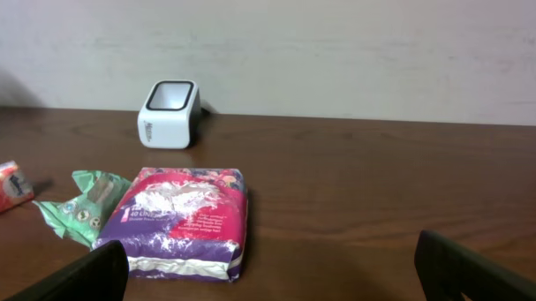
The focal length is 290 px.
If the wrist camera were aimed at the orange-and-white packet @ (9,191), which way should it pan to aim at the white box-shaped scanner @ (170,111), right or left?
Right.
Were the photo printed and hung upside down on a wall, which of the orange-and-white packet @ (9,191) or the white box-shaped scanner @ (170,111) would be seen nearer the ceiling?
The orange-and-white packet.
Shove the white box-shaped scanner @ (170,111) away from the orange-and-white packet @ (9,191): does it go right or left in this picture?
Right.
Suppose the green wipes pack @ (76,217) and a cup placed at the exact middle of the image trade positions. Which way does the cup travel, left or right?
Left.
Advising a photographer using on-camera flash on two matching objects: which risks being underexposed, the white box-shaped scanner @ (170,111) or the green wipes pack @ (76,217)?
The white box-shaped scanner.
